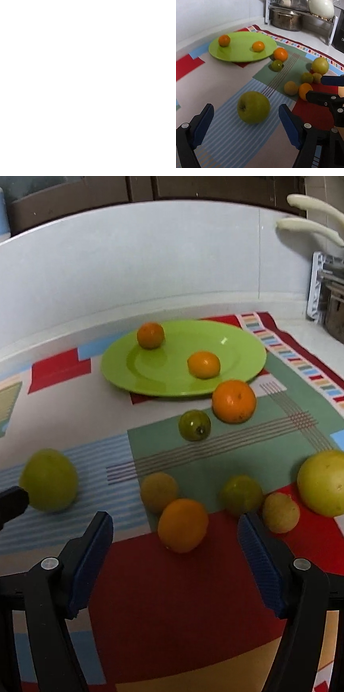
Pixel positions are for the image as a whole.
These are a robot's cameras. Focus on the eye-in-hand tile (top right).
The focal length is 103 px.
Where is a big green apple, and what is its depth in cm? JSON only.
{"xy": [253, 107], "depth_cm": 12.9}
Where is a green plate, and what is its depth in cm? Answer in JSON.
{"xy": [234, 55], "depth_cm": 28.9}
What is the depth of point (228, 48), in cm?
32.6
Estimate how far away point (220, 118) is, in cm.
16.1
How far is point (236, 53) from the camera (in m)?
0.301
